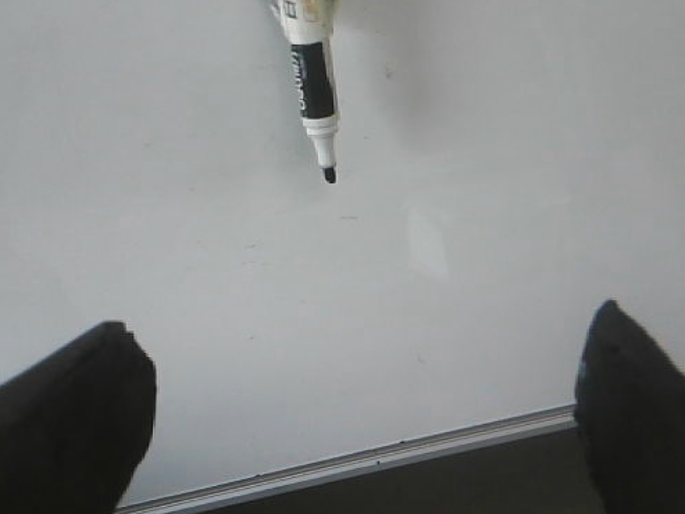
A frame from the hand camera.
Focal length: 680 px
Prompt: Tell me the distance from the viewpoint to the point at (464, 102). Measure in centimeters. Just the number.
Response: 28.3

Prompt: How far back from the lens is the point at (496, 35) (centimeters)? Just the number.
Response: 26.8

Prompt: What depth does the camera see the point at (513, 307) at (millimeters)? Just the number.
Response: 351

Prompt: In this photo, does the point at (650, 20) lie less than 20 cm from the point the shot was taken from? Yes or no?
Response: no

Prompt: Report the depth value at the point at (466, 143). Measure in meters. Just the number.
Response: 0.294

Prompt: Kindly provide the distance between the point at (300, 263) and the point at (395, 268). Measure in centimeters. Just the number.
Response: 4.6

